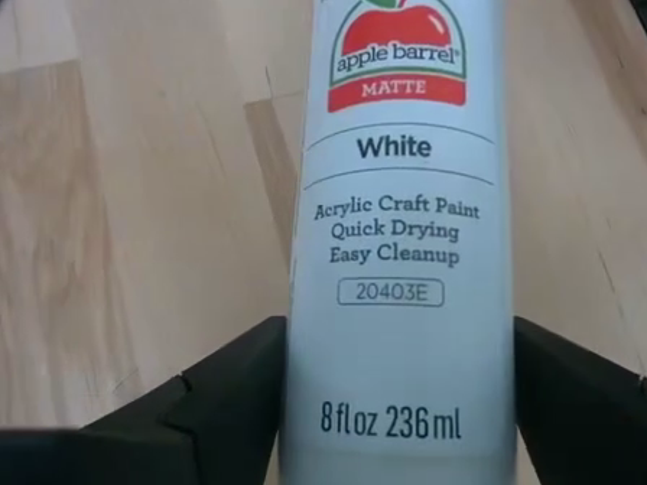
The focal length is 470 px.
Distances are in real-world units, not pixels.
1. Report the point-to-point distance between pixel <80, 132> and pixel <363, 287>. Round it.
About 10 cm, straight-line.
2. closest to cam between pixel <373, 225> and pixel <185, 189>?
That's pixel <373, 225>.
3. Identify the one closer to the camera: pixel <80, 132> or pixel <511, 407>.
Pixel <511, 407>, by the look of it.
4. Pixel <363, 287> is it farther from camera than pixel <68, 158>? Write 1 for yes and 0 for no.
0
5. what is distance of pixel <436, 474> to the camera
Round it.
About 8 cm.
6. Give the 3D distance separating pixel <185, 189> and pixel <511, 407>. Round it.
10 cm
